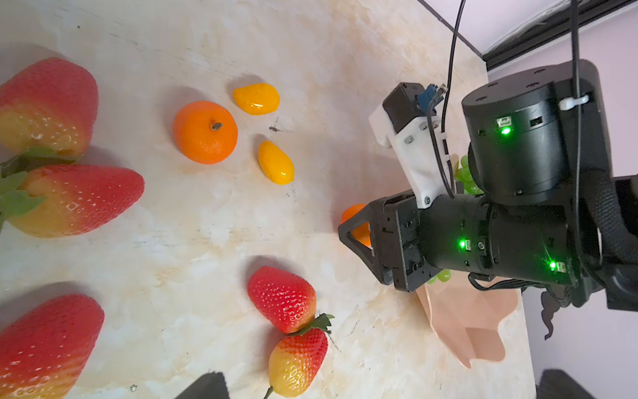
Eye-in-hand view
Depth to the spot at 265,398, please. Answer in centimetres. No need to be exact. ~25 centimetres.
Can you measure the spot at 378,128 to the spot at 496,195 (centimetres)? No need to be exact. ~12 centimetres.
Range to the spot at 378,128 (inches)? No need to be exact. ~11 inches.
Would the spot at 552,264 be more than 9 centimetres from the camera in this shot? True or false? True.
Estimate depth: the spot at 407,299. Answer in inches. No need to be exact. ~15 inches.
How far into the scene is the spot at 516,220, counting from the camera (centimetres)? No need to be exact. ~19 centimetres.
